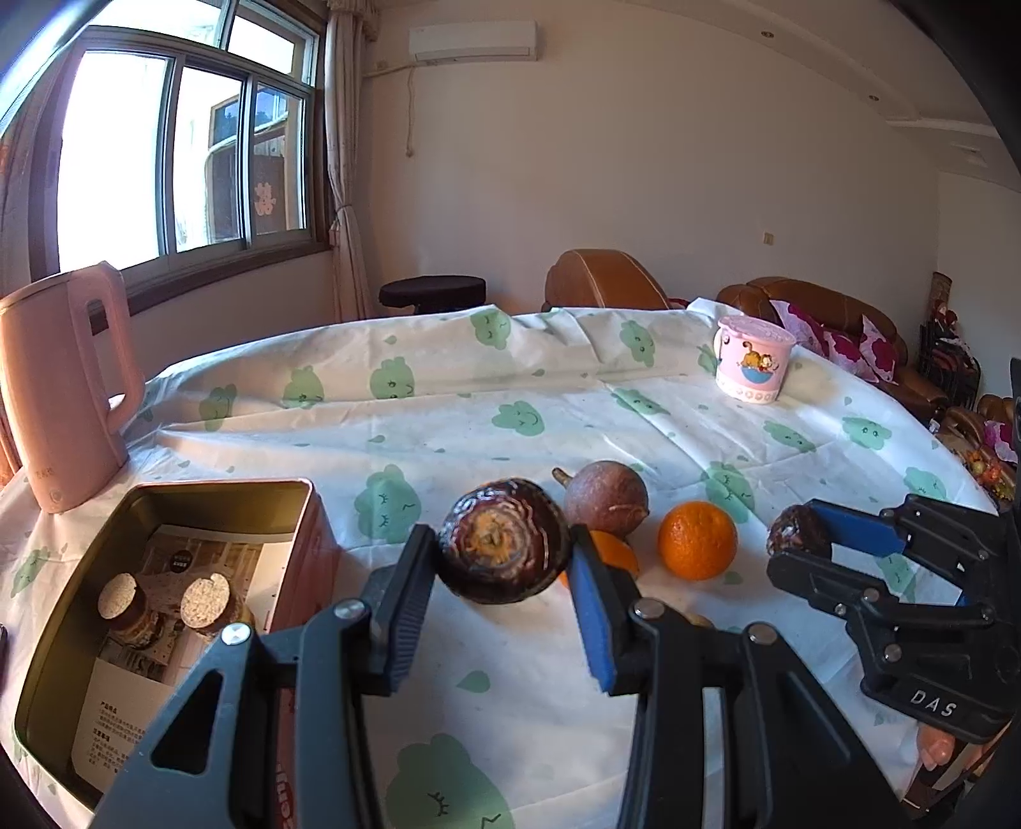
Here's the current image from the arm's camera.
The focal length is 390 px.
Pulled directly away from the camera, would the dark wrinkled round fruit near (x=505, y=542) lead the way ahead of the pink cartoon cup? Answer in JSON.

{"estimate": "no"}

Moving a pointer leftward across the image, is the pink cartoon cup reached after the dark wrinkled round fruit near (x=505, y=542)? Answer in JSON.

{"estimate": "no"}

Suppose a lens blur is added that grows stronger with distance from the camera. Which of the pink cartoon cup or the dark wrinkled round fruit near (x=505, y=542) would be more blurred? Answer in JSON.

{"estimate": "the pink cartoon cup"}

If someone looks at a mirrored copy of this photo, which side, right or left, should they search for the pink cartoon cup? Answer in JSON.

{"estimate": "left"}

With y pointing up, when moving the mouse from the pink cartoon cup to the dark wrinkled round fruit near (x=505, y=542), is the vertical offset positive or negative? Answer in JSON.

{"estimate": "negative"}

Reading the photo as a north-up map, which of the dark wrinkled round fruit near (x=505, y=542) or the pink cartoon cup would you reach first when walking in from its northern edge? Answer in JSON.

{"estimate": "the pink cartoon cup"}

